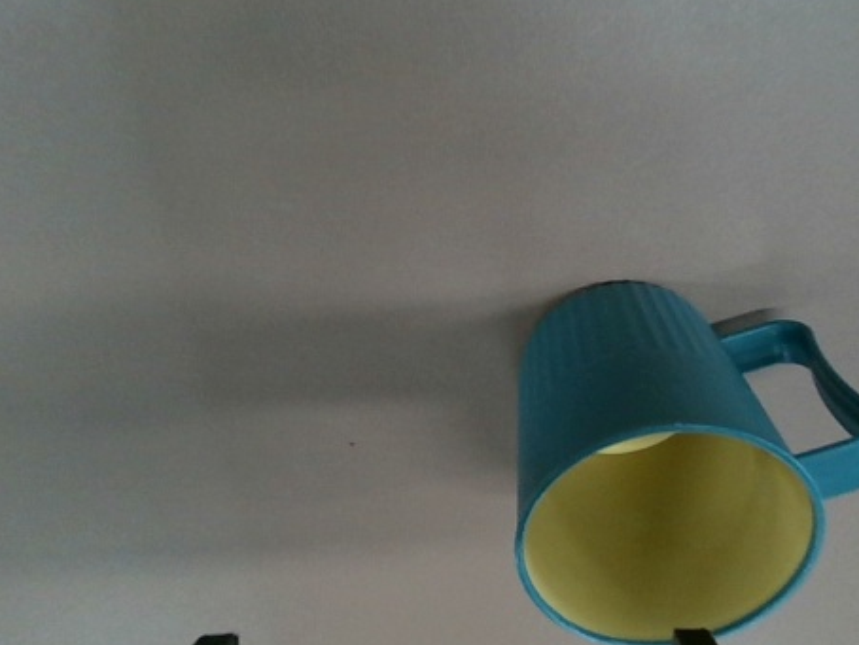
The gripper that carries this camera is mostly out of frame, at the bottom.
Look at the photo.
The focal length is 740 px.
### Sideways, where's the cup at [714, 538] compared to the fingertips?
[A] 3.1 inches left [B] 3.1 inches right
[B]

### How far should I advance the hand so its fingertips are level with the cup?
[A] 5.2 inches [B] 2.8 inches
[B]

